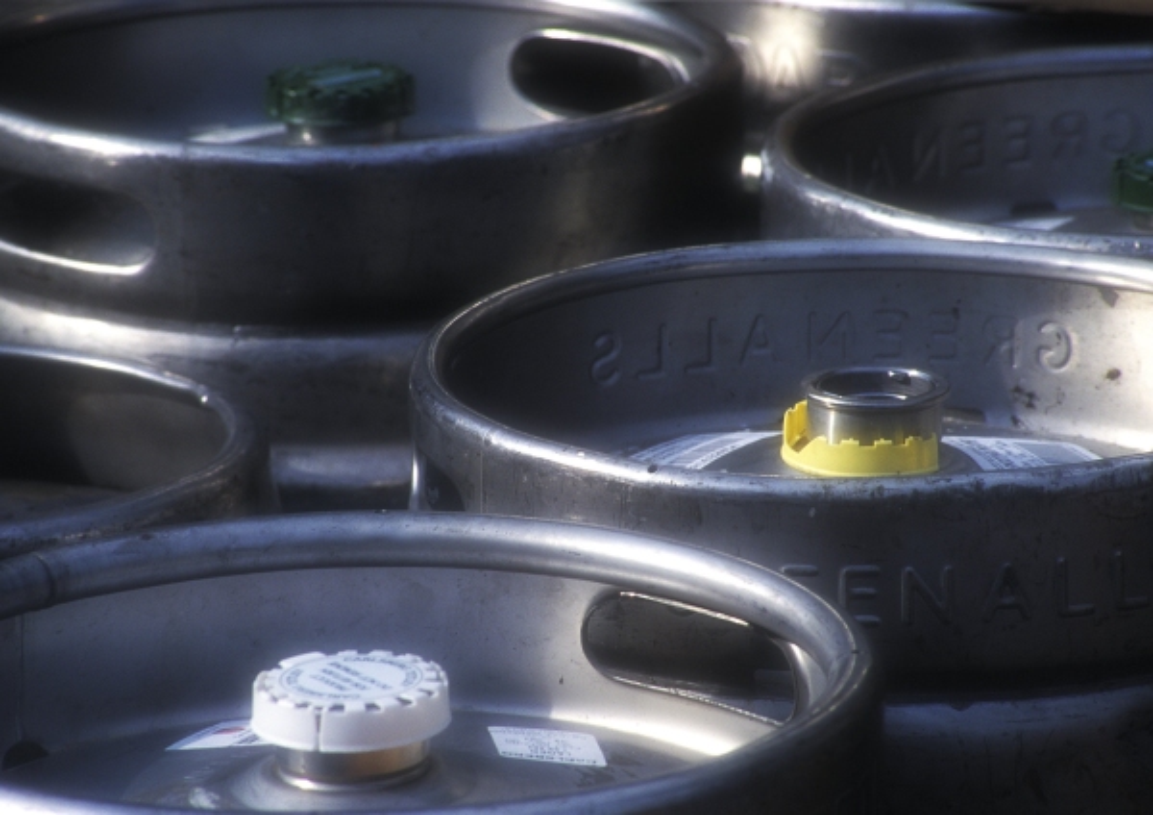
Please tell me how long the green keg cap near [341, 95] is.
I make the green keg cap near [341, 95] about 0.08 m.
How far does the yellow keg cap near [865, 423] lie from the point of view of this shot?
Roughly 1.19 m.
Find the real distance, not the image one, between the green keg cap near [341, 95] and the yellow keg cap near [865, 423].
About 0.51 m.
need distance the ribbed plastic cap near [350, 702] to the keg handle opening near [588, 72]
I get 0.82 m.
